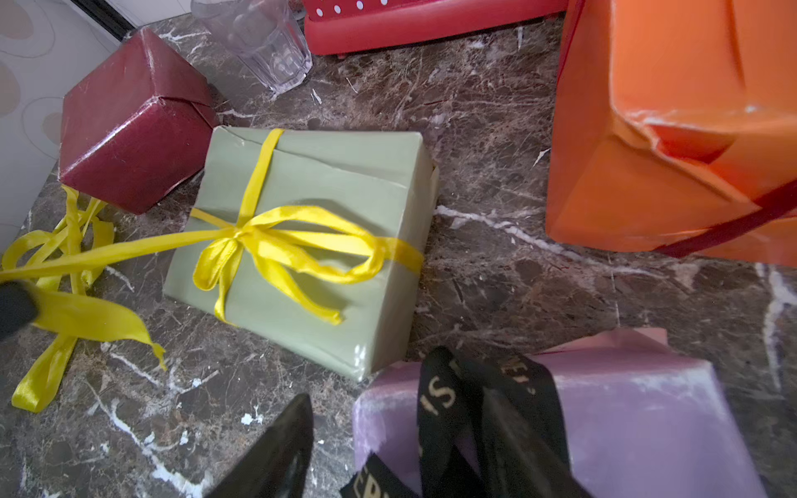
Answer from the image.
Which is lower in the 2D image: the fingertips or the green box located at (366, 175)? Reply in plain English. The fingertips are lower in the 2D image.
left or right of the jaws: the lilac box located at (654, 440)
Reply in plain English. The side of the gripper that the lilac box located at (654, 440) is on is the right.
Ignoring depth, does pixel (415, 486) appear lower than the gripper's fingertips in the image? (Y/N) Y.
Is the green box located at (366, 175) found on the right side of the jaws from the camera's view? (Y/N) N
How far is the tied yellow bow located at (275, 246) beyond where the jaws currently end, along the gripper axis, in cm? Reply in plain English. The fingertips would draw even with the tied yellow bow located at (275, 246) after a forward move of 7.2 centimeters.
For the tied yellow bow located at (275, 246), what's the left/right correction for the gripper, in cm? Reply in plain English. Centering the tool tip on the tied yellow bow located at (275, 246) calls for a sideways translation of 6.6 centimeters to the left.
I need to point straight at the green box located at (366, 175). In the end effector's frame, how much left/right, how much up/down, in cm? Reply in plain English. To line the gripper up with the green box located at (366, 175) in its own frame, it should move 1.9 centimeters to the left and 4.9 centimeters up.
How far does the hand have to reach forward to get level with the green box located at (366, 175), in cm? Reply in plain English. To be level with the green box located at (366, 175), the gripper must still advance 10.6 centimeters.
